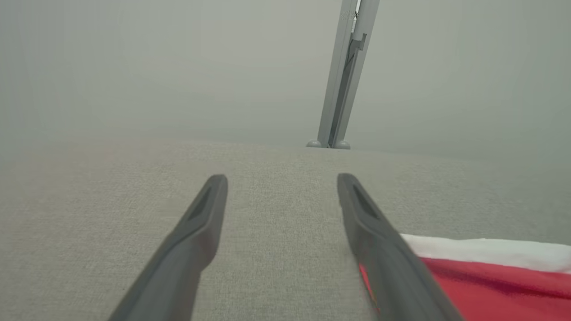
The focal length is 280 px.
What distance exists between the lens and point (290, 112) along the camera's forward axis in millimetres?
636

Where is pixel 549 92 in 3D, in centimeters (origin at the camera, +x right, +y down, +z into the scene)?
(61.8, -15.8, 61.7)

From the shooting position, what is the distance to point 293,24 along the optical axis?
0.531 metres

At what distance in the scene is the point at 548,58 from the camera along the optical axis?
1.883ft

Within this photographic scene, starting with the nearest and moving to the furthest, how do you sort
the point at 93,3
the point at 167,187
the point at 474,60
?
the point at 167,187 → the point at 93,3 → the point at 474,60

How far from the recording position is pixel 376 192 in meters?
0.320

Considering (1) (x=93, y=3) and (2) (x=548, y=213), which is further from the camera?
(1) (x=93, y=3)

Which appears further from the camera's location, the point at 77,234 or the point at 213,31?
the point at 213,31

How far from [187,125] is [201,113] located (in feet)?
0.167

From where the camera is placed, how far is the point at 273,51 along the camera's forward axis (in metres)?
0.559

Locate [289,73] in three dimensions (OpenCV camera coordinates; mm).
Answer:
(8, -187, 585)

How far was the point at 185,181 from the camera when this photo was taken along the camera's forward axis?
0.312 metres

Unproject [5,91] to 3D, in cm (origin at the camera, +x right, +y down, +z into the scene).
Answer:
(-63.0, -15.4, 58.6)

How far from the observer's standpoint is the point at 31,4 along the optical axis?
1.606 feet

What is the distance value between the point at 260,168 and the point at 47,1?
0.544 m

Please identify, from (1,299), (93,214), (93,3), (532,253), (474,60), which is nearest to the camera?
(1,299)

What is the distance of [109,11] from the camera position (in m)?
0.508

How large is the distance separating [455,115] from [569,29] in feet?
0.921

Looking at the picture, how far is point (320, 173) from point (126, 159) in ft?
0.799

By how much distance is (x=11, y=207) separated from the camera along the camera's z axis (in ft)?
0.844

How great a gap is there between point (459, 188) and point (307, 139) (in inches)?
15.06

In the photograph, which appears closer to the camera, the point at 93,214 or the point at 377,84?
the point at 93,214

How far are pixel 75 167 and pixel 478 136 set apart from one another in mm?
821
